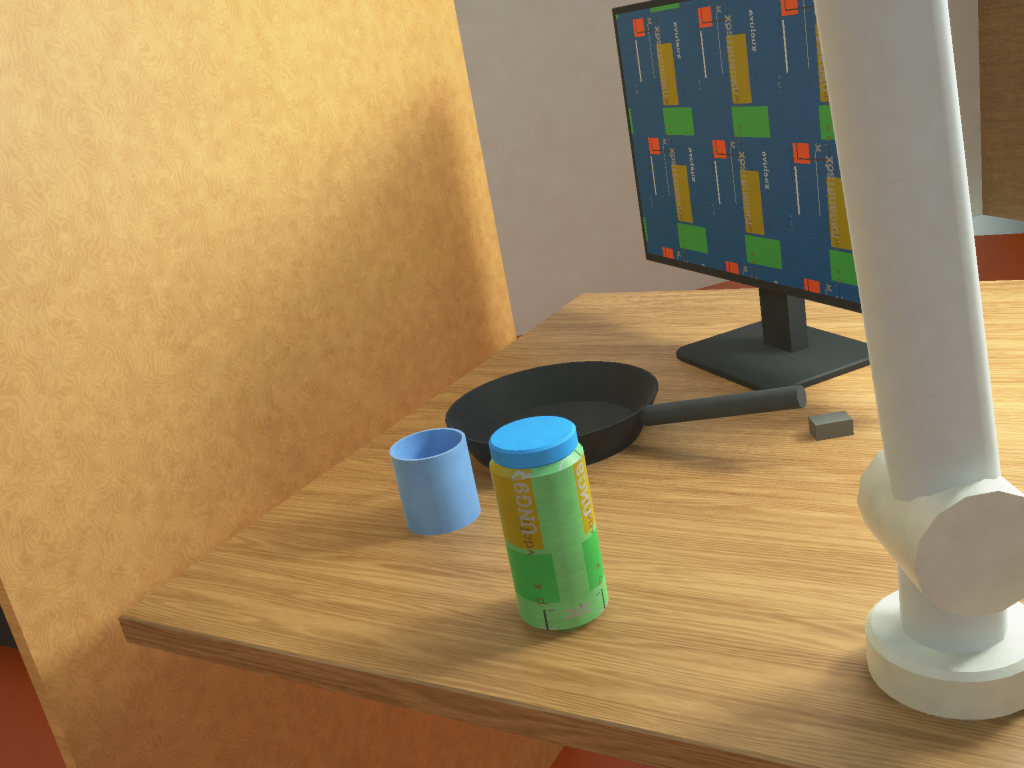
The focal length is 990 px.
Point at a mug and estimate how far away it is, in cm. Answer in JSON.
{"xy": [435, 481], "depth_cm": 92.2}
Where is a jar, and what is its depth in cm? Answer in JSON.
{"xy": [548, 523], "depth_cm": 71.6}
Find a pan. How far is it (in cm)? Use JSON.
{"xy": [596, 405], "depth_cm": 117.0}
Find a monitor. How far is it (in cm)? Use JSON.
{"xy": [742, 175], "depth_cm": 117.0}
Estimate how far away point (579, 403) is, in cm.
118.6
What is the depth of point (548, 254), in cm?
466.1
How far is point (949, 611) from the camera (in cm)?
56.9
